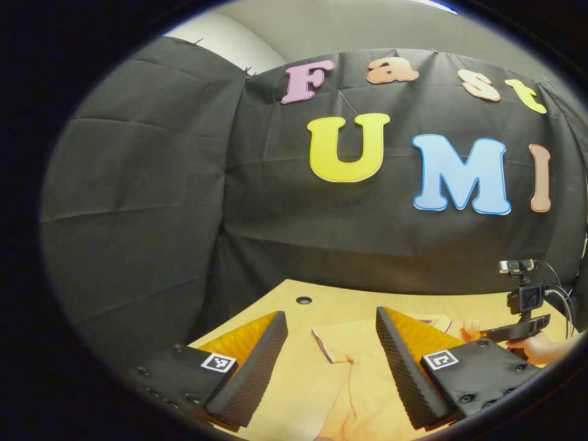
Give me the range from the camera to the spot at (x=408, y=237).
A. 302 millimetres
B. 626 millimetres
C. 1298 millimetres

B. 626 millimetres

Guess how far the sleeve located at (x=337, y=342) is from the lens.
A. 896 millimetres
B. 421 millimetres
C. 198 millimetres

B. 421 millimetres

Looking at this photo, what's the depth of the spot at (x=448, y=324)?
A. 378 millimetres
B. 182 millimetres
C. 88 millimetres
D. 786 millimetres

A. 378 millimetres

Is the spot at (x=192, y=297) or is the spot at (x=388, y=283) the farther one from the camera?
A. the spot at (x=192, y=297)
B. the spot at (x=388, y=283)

A. the spot at (x=192, y=297)

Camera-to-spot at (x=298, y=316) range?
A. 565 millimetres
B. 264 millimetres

A. 565 millimetres

